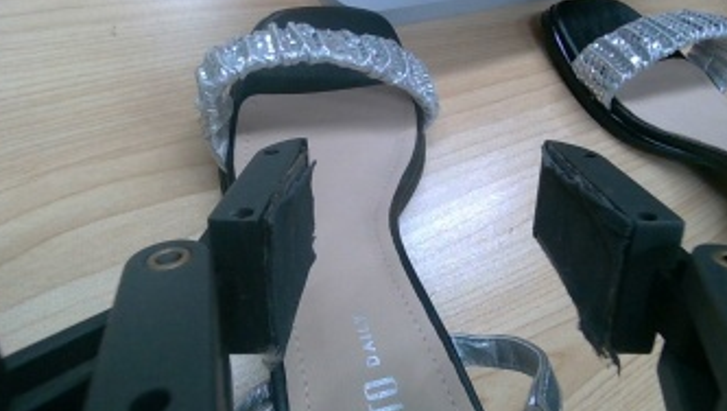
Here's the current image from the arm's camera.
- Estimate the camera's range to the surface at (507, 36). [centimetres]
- 27.4cm
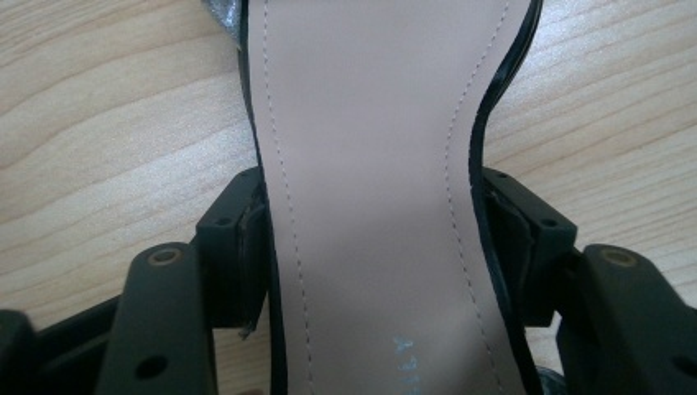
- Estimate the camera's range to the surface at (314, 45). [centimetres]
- 8.4cm
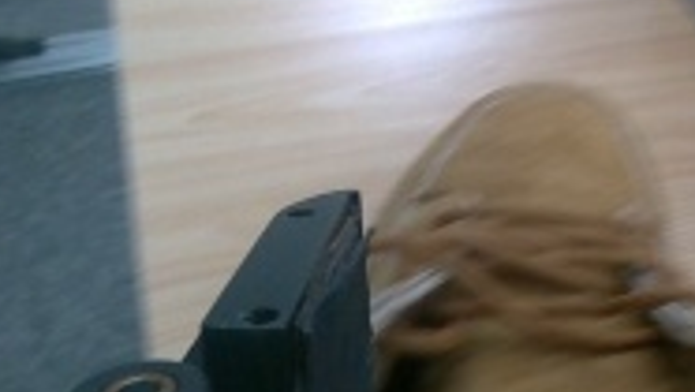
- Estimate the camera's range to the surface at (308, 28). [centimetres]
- 40.4cm
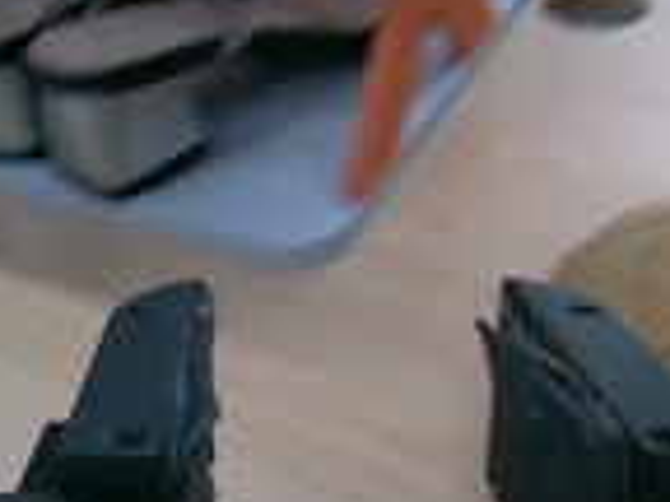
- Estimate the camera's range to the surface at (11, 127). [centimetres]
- 39.6cm
